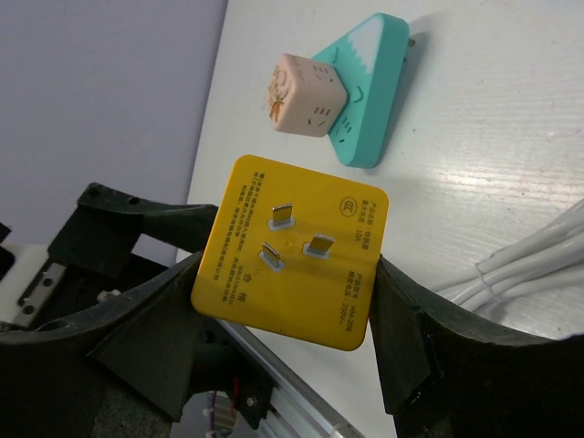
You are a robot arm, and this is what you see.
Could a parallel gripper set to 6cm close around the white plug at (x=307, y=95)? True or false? False
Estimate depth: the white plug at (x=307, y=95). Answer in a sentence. The estimated depth of the white plug at (x=307, y=95) from the camera is 318mm.
